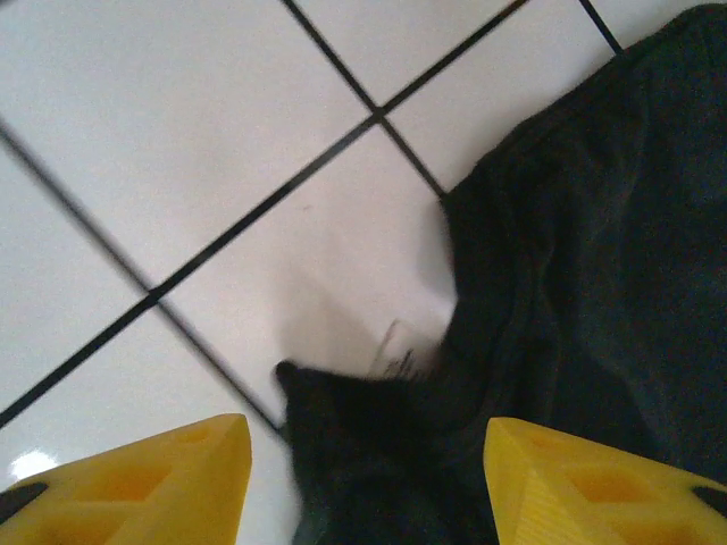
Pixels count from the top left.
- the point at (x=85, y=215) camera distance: 0.143 meters.
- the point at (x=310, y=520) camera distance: 0.149 meters.
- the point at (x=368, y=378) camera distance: 0.161 meters.
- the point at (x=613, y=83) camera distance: 0.173 meters.
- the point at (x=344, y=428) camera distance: 0.152 meters.
